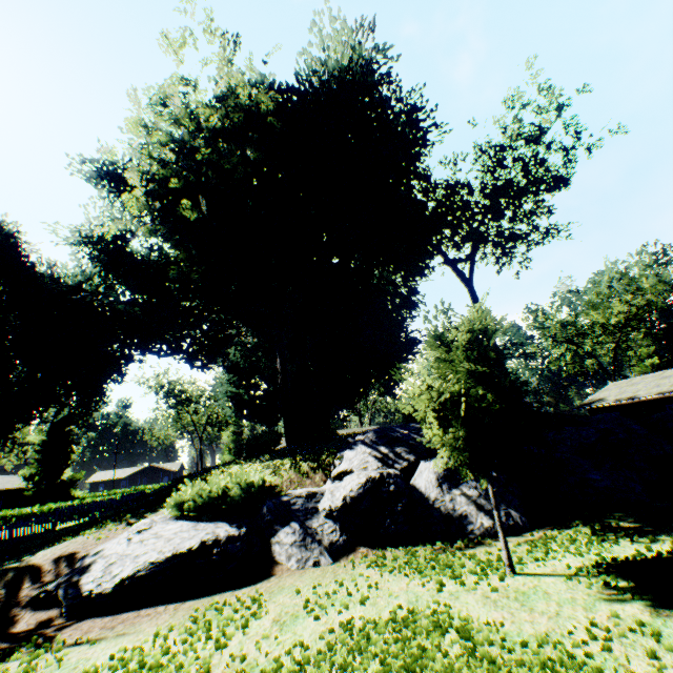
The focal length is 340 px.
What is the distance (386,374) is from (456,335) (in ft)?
125

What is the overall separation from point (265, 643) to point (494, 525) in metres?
5.90

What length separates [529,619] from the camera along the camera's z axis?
4.38m

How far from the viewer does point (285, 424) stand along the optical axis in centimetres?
2119

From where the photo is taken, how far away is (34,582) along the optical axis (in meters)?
7.74

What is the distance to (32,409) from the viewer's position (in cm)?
3728

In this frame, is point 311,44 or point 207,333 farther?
point 207,333

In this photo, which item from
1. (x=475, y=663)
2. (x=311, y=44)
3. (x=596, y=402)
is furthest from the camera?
(x=596, y=402)

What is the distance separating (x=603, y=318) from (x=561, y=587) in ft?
176

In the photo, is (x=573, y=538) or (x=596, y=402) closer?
(x=573, y=538)

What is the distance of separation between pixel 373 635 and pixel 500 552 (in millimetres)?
3814

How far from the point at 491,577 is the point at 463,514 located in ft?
9.11

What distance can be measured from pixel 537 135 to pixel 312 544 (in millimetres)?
25585

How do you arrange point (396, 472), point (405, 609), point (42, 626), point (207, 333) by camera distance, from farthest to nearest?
point (207, 333), point (396, 472), point (42, 626), point (405, 609)

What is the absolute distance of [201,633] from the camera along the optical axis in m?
5.20

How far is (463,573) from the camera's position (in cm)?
610

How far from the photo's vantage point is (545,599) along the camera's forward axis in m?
4.82

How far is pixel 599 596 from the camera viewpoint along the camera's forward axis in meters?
4.71

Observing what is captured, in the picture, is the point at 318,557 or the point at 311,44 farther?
the point at 311,44

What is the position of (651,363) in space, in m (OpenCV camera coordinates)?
(59.55, 5.07, 63.62)

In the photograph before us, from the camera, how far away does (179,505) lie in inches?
360

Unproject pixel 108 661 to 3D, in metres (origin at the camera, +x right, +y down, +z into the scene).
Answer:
(-3.20, 4.58, 4.73)

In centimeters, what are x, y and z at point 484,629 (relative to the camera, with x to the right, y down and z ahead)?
(184, 364, 418)
